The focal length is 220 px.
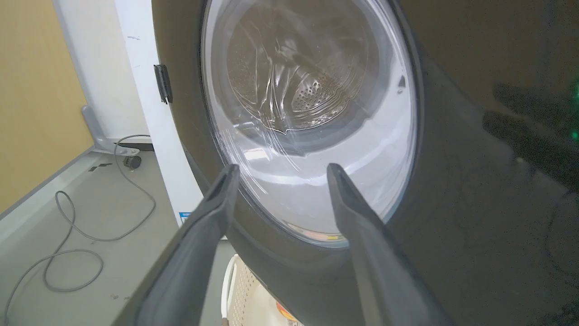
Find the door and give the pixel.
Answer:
(452,203)

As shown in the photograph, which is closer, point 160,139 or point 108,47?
point 160,139

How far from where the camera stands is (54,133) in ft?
2.50

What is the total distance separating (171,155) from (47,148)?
0.66 meters

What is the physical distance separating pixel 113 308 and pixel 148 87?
0.52 m

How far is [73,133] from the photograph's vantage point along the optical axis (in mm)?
843

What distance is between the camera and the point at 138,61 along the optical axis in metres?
0.37

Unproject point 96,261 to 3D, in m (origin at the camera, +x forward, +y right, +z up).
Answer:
(0.593, -0.526, -0.288)

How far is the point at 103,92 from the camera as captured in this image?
0.90 m

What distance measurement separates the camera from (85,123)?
2.925ft

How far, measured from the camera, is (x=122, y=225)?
2.286ft

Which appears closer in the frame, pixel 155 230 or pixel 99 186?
pixel 155 230

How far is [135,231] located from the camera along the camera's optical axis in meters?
0.68

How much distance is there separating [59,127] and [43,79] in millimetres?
173

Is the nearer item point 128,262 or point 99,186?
point 128,262

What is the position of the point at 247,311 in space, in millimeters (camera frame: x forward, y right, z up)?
(487, -86, -345)

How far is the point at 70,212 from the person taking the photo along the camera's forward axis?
0.73 meters

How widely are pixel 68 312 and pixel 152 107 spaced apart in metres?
0.53
